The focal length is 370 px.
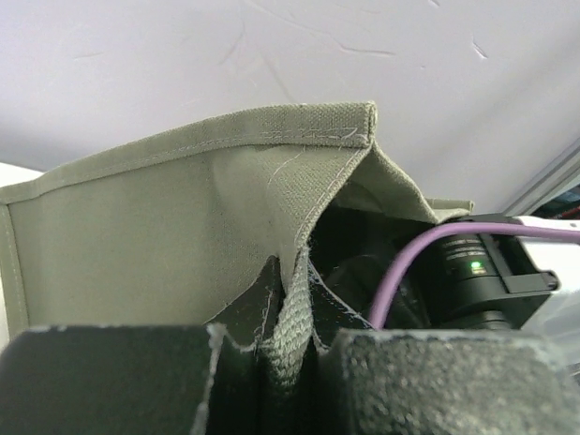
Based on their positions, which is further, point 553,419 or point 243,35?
point 243,35

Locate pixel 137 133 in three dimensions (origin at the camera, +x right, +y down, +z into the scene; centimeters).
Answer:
(-20.9, -11.5, 50.3)

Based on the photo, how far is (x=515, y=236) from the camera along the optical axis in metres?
0.233

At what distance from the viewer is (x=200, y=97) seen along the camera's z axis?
46.4cm

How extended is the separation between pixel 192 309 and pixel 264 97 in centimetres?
34.6

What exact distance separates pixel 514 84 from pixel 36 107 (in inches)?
24.50

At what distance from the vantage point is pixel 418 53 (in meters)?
0.435

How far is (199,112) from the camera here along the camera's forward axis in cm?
48.0

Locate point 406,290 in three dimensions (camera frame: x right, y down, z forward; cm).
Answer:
(7.4, 4.6, 23.2)

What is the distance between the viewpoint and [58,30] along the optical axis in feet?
1.333

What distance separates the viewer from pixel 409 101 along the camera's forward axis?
482 mm

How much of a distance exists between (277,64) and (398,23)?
0.144m

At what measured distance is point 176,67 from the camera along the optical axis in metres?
0.436

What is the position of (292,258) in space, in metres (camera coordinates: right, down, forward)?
(0.001, 0.012, 0.110)

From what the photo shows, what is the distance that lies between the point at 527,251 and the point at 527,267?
11 millimetres

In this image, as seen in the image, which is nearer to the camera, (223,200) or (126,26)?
(223,200)

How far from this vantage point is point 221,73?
442mm

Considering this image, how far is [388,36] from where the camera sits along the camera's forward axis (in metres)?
0.418

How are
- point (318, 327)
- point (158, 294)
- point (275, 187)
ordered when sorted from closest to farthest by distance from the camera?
1. point (318, 327)
2. point (275, 187)
3. point (158, 294)

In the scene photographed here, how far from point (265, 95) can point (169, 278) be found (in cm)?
32.7

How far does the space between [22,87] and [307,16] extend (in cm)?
36.0

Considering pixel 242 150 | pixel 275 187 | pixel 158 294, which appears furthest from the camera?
pixel 158 294

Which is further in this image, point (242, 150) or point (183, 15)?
point (183, 15)
